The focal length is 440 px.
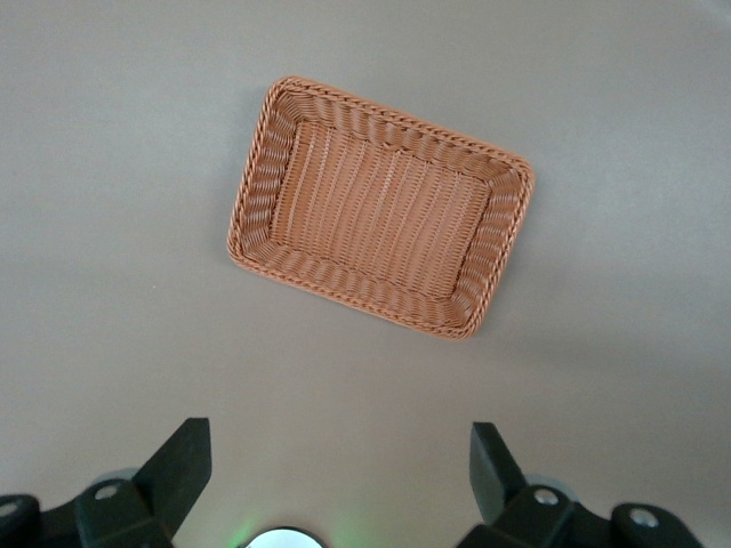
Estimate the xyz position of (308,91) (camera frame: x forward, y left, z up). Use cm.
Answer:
(53.5, 7.3, 22.7)

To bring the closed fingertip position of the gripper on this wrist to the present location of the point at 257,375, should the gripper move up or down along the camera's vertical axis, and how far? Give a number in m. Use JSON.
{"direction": "down", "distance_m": 0.083}

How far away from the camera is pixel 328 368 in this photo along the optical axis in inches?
26.07

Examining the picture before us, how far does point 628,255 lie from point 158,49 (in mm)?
700

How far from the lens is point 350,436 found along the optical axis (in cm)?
68.2

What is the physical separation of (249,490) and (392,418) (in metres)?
0.263

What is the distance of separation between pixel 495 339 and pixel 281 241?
1.110ft

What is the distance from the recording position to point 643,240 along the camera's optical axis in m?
0.609

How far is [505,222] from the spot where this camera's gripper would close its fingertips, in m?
0.454

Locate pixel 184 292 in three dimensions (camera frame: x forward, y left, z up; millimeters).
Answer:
(648, 271, -20)

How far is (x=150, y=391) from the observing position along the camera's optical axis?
68.0 cm

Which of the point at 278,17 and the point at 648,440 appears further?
the point at 648,440

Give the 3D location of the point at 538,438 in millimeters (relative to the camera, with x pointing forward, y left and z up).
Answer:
(670, -258, -244)

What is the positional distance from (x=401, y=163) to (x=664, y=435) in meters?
0.565

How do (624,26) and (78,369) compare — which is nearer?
(624,26)

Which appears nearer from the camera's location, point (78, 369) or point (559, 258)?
point (559, 258)

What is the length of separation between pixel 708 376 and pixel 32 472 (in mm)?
1061

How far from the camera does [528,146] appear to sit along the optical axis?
0.591 m

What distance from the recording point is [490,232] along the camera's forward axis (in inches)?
22.88

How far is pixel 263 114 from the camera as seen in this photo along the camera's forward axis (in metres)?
0.535

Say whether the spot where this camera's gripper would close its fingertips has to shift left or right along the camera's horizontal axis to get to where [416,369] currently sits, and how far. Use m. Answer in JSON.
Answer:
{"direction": "right", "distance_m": 0.080}

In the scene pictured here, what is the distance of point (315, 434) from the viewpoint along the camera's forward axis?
0.684 meters

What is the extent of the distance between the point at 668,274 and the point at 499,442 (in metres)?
0.618

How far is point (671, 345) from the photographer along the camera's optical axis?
635 mm

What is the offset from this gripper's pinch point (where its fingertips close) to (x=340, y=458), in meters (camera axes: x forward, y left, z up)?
(0.526, 0.034, -0.218)
